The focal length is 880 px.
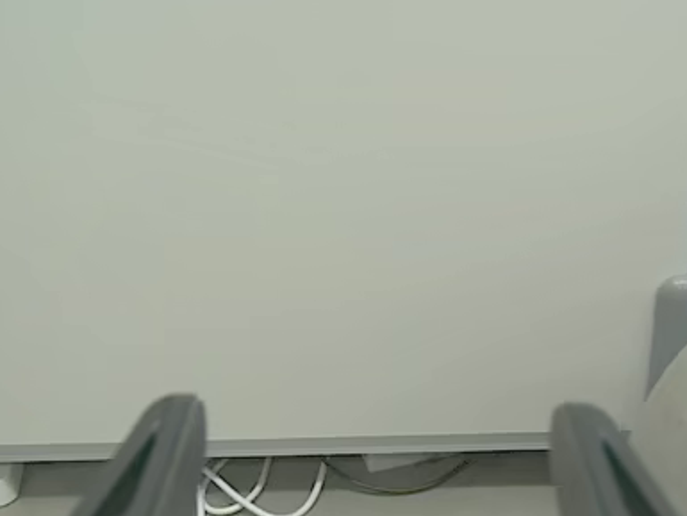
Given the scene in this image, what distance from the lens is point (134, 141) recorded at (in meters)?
0.73

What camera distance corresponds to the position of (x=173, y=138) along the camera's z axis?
72.7cm

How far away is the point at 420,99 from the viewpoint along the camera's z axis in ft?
2.29

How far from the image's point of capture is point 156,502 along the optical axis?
0.09m

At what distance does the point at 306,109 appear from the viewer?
2.326 ft

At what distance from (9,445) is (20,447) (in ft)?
0.03

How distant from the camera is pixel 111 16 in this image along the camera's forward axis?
69.4 centimetres

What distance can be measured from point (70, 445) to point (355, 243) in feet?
1.19

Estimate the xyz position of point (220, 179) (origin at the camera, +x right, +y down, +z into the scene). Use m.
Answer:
(-0.101, -0.063, 0.736)

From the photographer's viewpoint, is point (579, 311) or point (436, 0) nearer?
point (436, 0)

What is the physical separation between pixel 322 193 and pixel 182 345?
19.8cm

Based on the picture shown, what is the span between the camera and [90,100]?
2.365 ft

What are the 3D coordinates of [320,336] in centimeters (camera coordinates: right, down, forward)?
(-2.2, 7.1, 78.8)

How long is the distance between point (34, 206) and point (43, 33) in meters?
0.14

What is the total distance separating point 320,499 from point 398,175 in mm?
348

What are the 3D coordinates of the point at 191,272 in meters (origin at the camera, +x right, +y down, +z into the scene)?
(-0.132, 0.013, 0.772)

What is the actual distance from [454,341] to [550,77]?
240mm

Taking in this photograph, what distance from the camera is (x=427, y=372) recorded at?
0.79 metres

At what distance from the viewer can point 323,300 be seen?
0.77m
